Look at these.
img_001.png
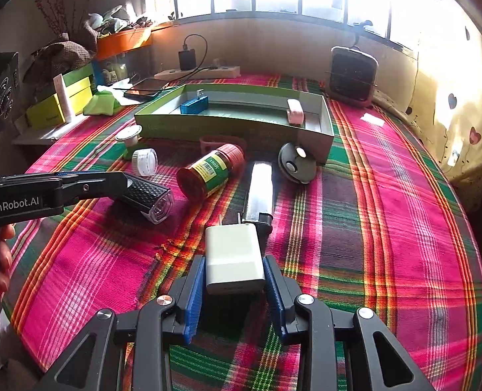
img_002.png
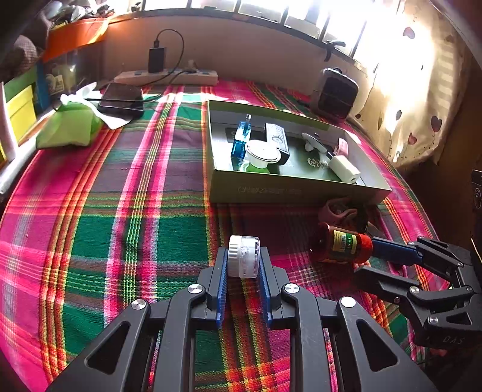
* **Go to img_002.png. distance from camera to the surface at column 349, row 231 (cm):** 13.4
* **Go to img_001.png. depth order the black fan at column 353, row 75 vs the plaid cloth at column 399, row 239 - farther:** black fan
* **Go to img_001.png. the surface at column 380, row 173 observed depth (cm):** 20.3
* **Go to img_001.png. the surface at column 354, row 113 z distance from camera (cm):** 34.5
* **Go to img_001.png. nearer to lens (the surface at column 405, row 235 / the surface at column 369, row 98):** surface at column 405, row 235
